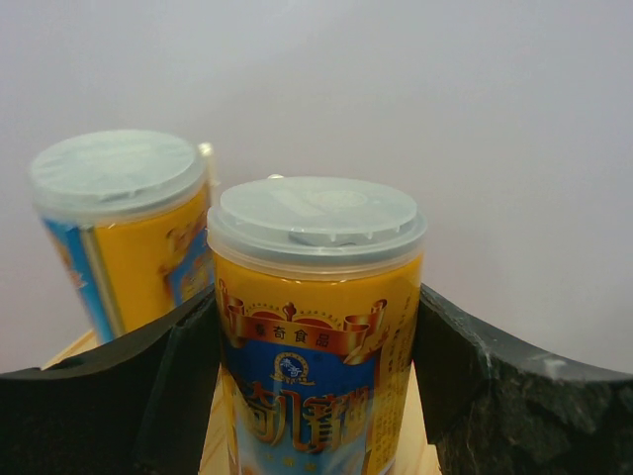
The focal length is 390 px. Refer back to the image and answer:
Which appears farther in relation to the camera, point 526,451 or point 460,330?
point 460,330

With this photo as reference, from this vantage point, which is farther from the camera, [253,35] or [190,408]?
[253,35]

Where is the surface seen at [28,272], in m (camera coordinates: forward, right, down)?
(0.381, -0.291, 0.030)

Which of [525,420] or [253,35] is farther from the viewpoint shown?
[253,35]

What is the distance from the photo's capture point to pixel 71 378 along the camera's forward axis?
58 millimetres

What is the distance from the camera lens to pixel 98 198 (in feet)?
0.450

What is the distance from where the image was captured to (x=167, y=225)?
0.149 m

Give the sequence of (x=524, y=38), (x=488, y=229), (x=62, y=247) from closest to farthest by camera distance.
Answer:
(x=62, y=247)
(x=524, y=38)
(x=488, y=229)

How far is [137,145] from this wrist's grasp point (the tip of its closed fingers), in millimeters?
100

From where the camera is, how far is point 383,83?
0.248m

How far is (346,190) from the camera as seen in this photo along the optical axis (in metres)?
0.134

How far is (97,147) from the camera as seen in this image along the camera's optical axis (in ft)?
0.526

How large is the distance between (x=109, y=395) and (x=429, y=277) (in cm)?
29.1

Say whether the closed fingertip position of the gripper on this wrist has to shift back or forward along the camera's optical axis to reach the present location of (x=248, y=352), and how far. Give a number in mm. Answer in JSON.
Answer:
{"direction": "back", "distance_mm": 47}

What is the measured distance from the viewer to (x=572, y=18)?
0.217 metres

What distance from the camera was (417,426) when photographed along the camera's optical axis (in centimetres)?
21.8

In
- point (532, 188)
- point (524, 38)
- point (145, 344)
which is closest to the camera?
point (145, 344)

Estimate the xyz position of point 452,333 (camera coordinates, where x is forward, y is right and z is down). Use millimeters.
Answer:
(101, 35, 24)

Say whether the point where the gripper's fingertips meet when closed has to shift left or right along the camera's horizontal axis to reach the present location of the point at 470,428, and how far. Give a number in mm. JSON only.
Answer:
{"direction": "right", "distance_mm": 36}

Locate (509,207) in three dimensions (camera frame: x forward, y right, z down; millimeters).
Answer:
(283, 139, -26)

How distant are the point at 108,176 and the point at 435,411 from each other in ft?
0.464

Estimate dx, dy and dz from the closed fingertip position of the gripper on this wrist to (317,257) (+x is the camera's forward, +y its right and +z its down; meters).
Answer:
(-0.062, 0.000, -0.015)

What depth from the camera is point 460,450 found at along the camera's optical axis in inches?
3.77

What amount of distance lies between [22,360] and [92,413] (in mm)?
539

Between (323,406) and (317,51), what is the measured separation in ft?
0.707

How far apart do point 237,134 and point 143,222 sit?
0.502ft
